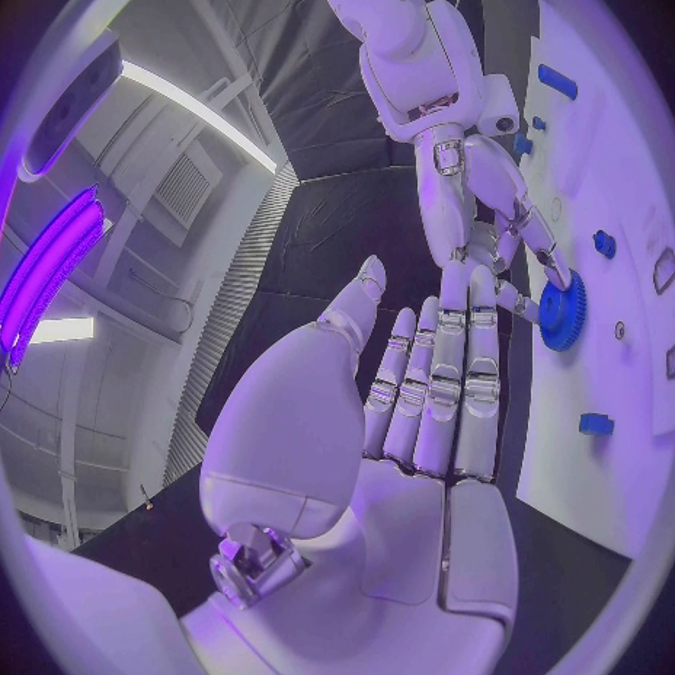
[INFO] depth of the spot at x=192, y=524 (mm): 475
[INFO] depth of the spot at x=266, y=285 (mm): 1120
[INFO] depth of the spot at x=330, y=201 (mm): 1102
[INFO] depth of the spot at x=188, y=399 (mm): 1198
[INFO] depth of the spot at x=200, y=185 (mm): 1368
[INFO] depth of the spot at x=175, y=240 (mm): 1334
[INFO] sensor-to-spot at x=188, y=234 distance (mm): 1426
